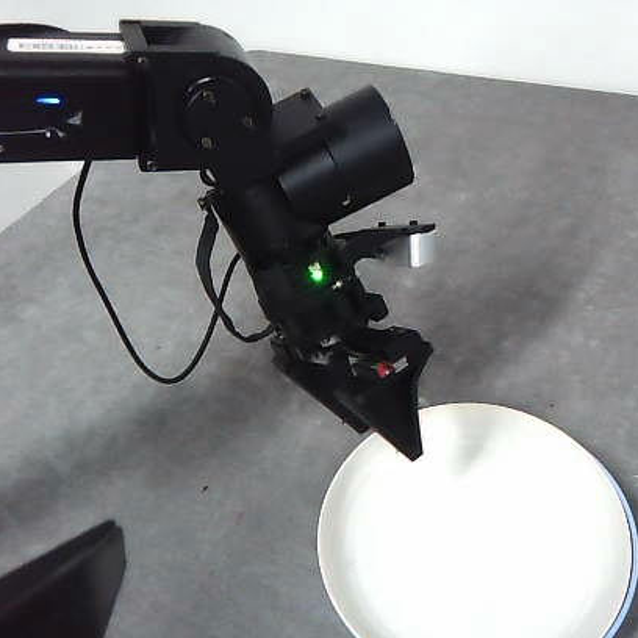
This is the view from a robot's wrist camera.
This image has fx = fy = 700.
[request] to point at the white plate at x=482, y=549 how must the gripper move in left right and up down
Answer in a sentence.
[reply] Shift it 6.8 centimeters to the right and 21.6 centimeters down.
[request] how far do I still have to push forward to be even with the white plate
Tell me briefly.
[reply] 30.2 centimeters in the pointing direction.
